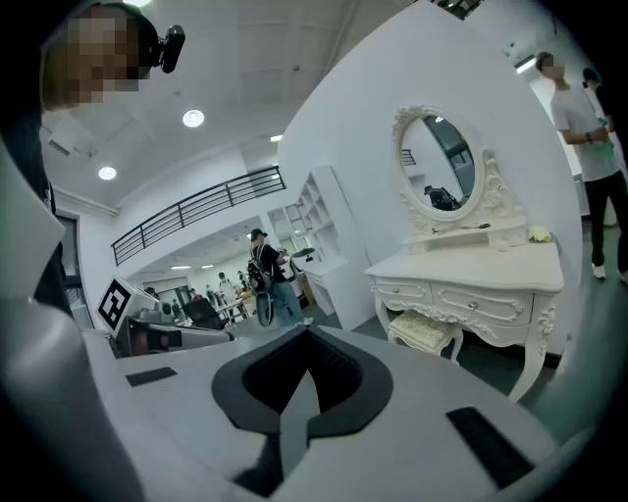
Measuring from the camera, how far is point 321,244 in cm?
223.3

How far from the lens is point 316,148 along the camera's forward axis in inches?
67.60

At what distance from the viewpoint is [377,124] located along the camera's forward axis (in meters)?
0.824

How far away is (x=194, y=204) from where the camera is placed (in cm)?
336.9

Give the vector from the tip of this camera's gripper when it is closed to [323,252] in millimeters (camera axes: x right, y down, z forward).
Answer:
(156, -19, 2154)

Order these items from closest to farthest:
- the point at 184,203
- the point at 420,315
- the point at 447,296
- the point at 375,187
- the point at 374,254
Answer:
the point at 447,296
the point at 420,315
the point at 375,187
the point at 374,254
the point at 184,203

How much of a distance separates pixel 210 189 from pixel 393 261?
460.0cm

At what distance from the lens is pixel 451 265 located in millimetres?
494

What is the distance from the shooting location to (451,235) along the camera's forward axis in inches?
24.40

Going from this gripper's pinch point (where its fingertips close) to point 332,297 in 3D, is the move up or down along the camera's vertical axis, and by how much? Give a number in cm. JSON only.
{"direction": "down", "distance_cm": 45.1}

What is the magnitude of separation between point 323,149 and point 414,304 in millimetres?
1819

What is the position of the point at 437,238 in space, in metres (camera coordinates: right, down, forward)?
(0.711, -0.067, 0.707)

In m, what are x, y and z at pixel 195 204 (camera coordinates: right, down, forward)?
(-3.263, -1.274, 3.374)

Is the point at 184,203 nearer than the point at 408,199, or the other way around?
the point at 408,199

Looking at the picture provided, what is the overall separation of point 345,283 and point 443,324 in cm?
104.2

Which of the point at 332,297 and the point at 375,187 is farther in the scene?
the point at 332,297

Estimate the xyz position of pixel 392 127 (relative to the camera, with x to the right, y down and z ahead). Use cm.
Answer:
(49.8, -76.9, 70.6)

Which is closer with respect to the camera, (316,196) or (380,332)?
(380,332)

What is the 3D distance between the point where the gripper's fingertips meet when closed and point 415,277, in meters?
0.684

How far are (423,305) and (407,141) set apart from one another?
38.00 inches

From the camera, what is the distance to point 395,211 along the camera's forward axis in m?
1.042

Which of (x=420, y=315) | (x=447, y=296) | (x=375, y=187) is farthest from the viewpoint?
(x=375, y=187)

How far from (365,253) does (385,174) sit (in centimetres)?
89.6

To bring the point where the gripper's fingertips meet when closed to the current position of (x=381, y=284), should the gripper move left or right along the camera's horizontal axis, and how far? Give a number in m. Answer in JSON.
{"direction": "right", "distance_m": 0.420}

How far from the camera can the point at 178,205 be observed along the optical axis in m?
3.223

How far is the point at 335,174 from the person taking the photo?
1598 mm

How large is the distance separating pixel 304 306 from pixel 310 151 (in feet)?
8.709
